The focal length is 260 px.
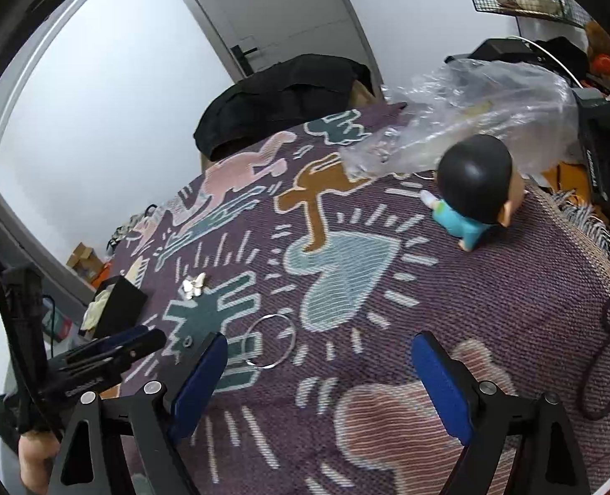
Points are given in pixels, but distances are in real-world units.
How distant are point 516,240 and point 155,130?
6.291ft

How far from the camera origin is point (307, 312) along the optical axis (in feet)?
0.67

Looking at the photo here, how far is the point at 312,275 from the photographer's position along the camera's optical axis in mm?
228

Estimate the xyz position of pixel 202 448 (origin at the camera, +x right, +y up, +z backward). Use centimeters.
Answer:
(-8.9, -16.4, -15.1)

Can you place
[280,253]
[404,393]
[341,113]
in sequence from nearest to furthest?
[404,393], [280,253], [341,113]

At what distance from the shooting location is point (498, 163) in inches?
4.57

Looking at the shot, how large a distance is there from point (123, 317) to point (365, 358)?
0.34 metres

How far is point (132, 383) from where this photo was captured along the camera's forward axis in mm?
234

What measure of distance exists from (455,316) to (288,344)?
126 mm

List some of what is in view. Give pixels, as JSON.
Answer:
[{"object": "crumpled clear plastic bag", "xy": [472, 112]}, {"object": "bangle", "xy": [270, 340]}, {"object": "black cable", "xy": [609, 353]}]

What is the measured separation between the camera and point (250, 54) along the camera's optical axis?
1.21m

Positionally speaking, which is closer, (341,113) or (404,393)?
(404,393)

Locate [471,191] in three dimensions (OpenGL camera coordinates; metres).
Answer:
(0.102, 0.037, -0.131)

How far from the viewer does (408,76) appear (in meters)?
1.03

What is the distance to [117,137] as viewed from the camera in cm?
135.6

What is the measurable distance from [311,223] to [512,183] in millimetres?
203

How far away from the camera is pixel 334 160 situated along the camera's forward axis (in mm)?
355

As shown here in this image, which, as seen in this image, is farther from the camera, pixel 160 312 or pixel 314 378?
pixel 160 312
